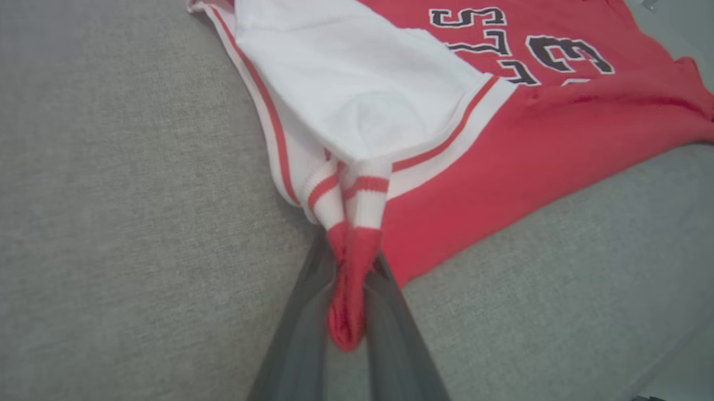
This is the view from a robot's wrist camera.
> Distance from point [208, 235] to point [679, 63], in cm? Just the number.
40.7
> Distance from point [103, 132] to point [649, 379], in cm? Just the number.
26.5
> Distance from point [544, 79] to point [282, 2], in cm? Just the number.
16.4
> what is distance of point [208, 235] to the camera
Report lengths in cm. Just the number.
10.9
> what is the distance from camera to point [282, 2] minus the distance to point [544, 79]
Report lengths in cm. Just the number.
-3.6
